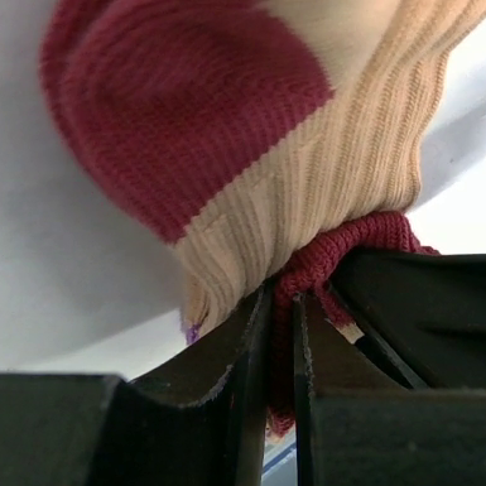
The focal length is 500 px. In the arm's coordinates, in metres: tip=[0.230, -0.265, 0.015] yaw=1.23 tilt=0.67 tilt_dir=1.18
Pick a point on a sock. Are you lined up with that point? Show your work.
Sock: at (248, 99)
Where the gripper would land if it went straight down: (263, 270)
Gap right in the picture ≈ -0.005 m
Gap up in the picture ≈ 0.072 m
Picture right, in the arm's axes = (cos(yaw), sin(yaw)) = (cos(1.23), sin(1.23)) = (0.334, 0.942)
Picture up, in the arm's axes = (-sin(yaw), cos(yaw)) = (-0.942, 0.334)
Move = gap right × picture right + gap up × picture up = -0.005 × (0.334, 0.942) + 0.072 × (-0.942, 0.334) = (-0.069, 0.019) m
Goal = tip + move = (0.230, -0.265) + (-0.069, 0.019) = (0.161, -0.246) m
Length of the move = √((-0.069)² + 0.019²) = 0.072 m
Lined up (within 0.02 m)? 0.072 ≥ 0.02, so no
